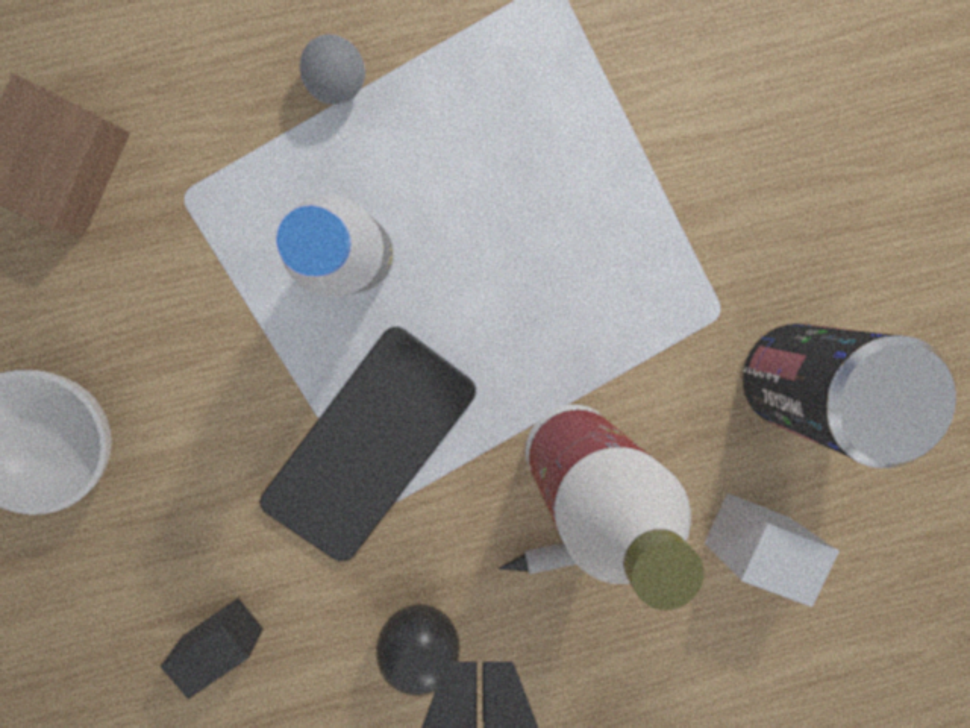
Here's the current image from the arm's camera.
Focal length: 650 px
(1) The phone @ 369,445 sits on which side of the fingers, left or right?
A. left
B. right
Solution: A
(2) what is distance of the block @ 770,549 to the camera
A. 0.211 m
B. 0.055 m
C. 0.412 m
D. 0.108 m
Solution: C
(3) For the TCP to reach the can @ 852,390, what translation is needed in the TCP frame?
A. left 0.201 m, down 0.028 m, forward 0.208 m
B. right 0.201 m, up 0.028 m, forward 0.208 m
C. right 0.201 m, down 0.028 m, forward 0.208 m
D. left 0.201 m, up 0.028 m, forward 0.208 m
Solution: B
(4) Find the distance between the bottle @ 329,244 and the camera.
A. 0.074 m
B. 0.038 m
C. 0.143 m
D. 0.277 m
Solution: D
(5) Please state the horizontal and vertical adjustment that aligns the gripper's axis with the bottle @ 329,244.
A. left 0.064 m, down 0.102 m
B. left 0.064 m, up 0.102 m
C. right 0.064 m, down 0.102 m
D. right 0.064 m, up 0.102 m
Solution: B
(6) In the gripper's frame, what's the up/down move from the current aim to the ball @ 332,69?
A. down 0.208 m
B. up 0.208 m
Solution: B
